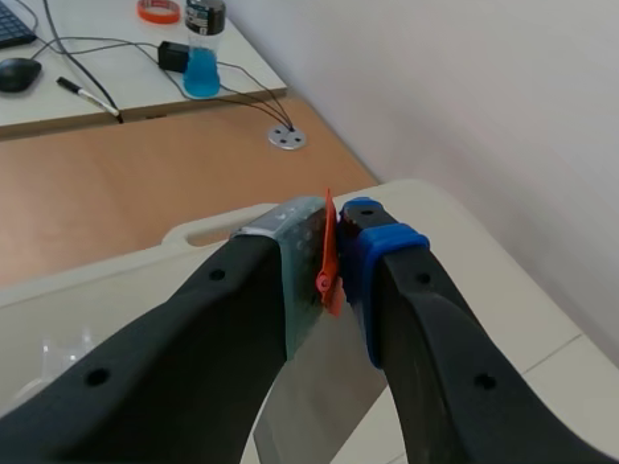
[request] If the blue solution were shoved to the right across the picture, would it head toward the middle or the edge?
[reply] the middle
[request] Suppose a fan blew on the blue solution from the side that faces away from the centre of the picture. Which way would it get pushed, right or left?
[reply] right
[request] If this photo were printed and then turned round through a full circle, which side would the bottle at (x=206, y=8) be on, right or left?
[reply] left
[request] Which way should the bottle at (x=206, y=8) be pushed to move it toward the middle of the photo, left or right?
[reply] right
